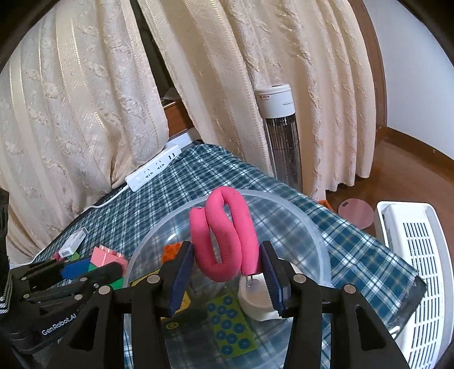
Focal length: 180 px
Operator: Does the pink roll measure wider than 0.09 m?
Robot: No.
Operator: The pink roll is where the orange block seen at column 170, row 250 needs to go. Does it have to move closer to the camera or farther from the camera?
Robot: closer
